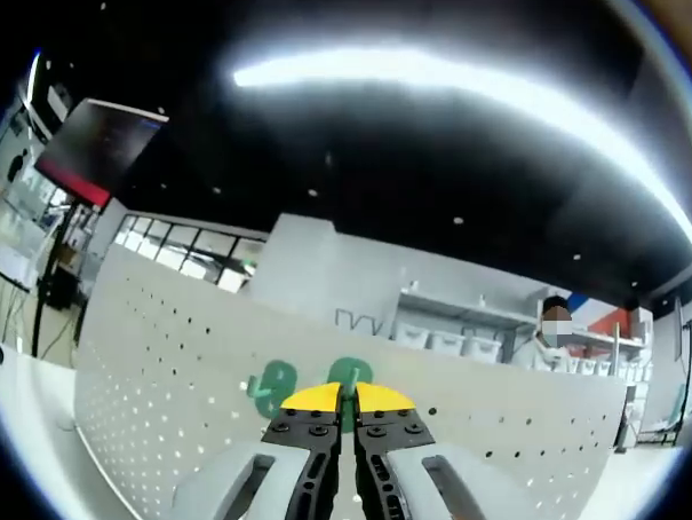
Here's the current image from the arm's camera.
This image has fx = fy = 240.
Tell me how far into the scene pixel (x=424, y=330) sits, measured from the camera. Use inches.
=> 73 inches.
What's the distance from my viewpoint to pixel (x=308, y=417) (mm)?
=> 69 millimetres.
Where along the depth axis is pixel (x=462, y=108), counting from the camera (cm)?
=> 137 centimetres.
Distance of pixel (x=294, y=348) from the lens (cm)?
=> 16 centimetres.
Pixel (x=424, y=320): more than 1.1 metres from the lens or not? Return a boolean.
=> True
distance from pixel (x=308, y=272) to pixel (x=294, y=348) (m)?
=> 2.62 metres.
